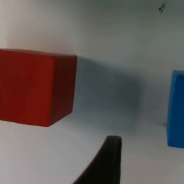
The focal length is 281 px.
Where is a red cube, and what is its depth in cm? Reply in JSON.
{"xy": [26, 86], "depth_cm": 18.9}
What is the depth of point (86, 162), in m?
0.243
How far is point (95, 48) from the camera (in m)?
0.233
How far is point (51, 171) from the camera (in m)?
0.247
